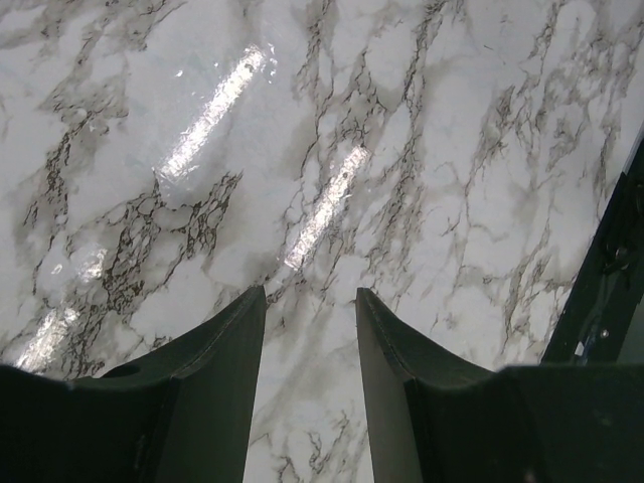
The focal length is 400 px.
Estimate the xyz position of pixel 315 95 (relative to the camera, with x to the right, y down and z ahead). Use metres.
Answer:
(-0.007, -0.118, 0.308)

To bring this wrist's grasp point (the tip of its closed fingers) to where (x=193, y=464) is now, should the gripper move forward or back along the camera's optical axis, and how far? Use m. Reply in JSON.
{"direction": "back", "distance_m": 0.078}

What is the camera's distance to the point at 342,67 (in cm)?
31.8

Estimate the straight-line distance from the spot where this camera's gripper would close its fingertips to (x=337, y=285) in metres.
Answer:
0.170

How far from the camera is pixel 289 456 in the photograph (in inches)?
11.88

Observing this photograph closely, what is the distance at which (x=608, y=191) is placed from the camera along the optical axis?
0.484 m

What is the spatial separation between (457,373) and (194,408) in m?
0.047

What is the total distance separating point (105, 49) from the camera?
0.800ft

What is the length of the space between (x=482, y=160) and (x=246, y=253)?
25.3 centimetres

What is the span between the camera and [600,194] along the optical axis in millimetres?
476

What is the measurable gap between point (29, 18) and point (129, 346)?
20.4 centimetres

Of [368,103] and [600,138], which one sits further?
[600,138]

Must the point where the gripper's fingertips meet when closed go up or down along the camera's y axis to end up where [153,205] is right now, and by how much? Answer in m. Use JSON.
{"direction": "up", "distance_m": 0.045}

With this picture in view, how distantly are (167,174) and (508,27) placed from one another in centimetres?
37.2

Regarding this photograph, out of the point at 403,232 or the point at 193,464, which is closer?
the point at 193,464

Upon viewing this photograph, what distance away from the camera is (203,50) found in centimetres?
27.0

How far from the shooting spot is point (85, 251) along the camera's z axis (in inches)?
9.47

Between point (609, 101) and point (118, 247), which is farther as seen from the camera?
point (609, 101)

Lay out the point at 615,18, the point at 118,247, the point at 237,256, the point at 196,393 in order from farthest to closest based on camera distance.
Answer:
the point at 615,18
the point at 237,256
the point at 118,247
the point at 196,393

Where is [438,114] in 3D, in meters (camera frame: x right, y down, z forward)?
(0.105, -0.122, 0.363)

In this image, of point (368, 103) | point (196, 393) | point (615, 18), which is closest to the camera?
point (196, 393)

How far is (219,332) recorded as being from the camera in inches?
3.85

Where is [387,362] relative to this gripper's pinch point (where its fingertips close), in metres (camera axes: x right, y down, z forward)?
(0.019, 0.005, -0.070)

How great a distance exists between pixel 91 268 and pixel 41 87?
0.362 ft

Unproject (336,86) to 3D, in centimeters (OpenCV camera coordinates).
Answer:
(1.0, -12.9, 31.6)

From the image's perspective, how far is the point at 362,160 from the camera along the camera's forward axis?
1.074 ft

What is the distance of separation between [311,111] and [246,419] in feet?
0.812
